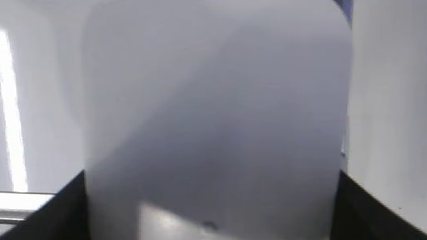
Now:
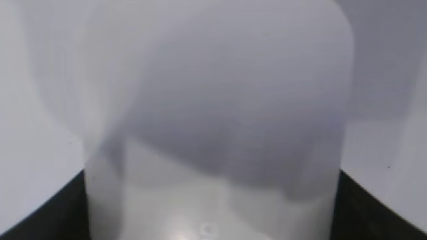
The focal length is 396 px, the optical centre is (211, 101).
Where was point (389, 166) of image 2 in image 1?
out of view
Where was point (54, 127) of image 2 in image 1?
out of view
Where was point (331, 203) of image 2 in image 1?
moved
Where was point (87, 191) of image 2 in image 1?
on the gripper
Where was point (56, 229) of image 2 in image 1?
on the gripper
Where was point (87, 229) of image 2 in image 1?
on the gripper
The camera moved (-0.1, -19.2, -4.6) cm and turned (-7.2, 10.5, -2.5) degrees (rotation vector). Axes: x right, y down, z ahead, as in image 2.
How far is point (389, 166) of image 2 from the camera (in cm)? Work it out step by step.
In image 1: out of view, so can't triangulate
Depth ≈ 21.7 cm
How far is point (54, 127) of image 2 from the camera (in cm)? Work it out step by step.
In image 1: out of view, so can't triangulate
Depth ≈ 19.6 cm
